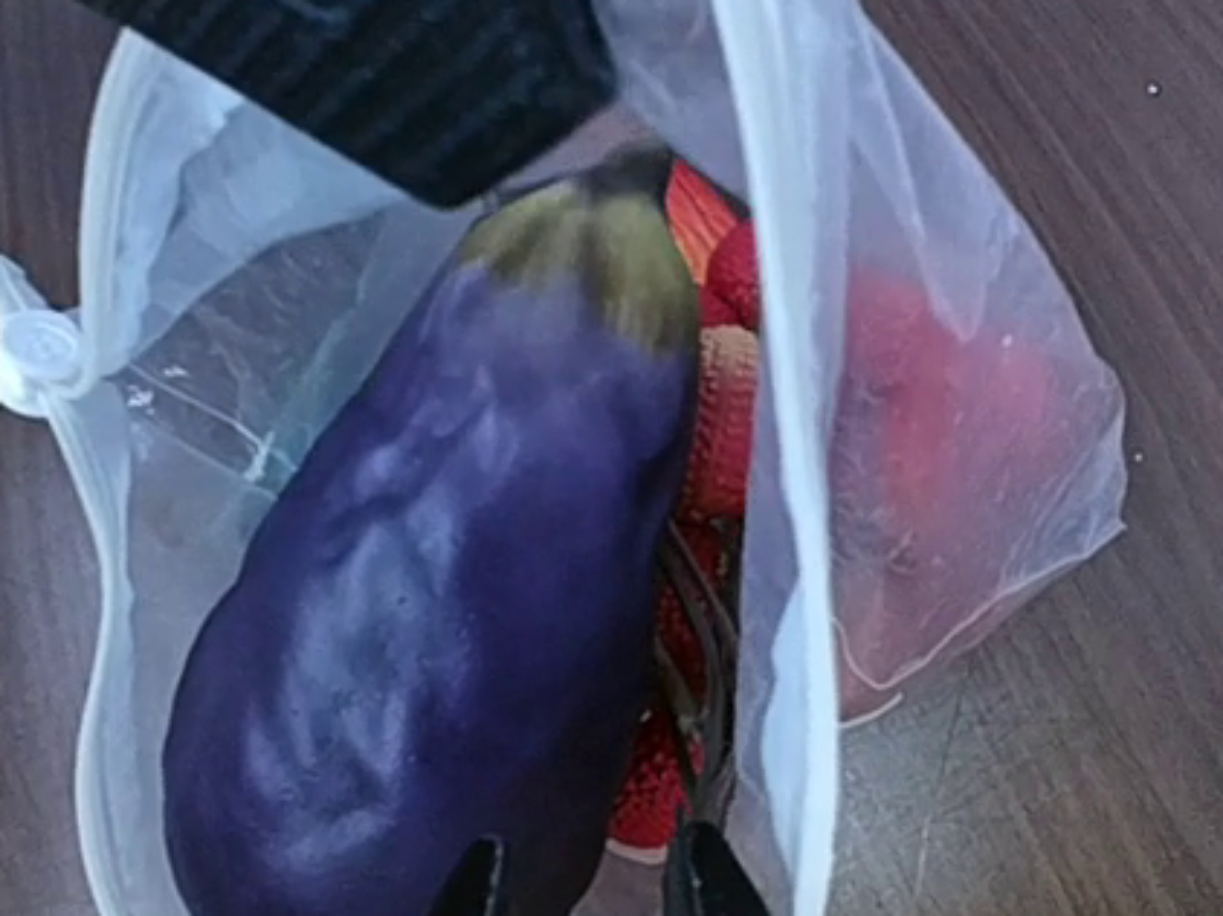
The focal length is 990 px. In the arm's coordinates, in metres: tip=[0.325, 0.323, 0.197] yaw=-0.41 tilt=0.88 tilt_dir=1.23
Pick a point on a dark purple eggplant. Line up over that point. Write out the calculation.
Dark purple eggplant: pixel (415, 682)
Where the gripper would land: (646, 824)
Error right in the image ≈ -0.026 m
Error up in the image ≈ 0.024 m
Image right, in the arm's axes = (cos(yaw), sin(yaw)) = (cos(-0.41), sin(-0.41)) = (0.917, -0.399)
Image up, in the arm's axes = (-sin(yaw), cos(yaw)) = (0.399, 0.917)
Move = error right * image right + error up * image up = -0.026 * (0.917, -0.399) + 0.024 * (0.399, 0.917) = (-0.014, 0.032) m
Goal = tip + move = (0.325, 0.323) + (-0.014, 0.032) = (0.311, 0.355) m
Length of the move = sqrt((-0.014)^2 + 0.032^2) = 0.035 m
Already lined up (within 0.02 m)? 0.035 >= 0.02, so no
